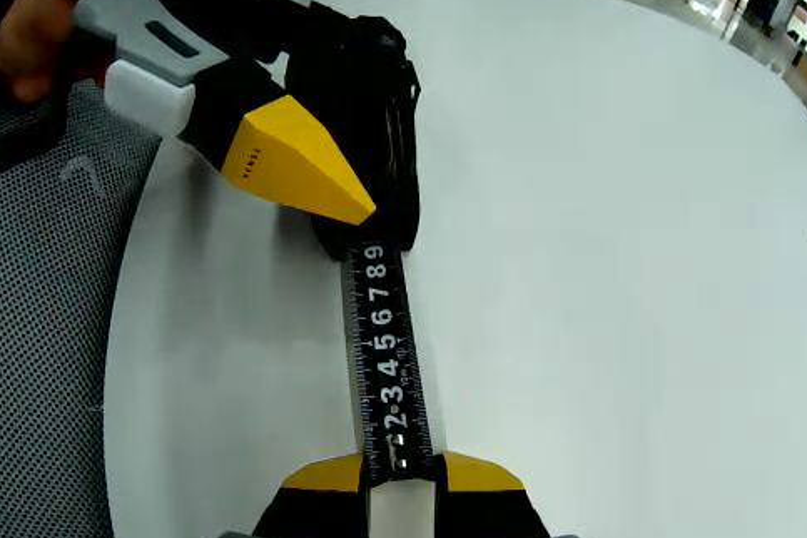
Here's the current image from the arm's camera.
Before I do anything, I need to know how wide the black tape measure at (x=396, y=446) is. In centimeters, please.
2.3
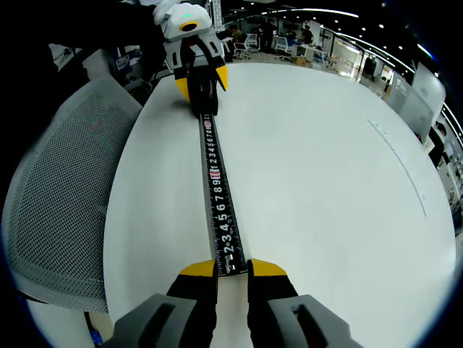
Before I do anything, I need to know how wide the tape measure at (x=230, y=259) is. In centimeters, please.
2.6
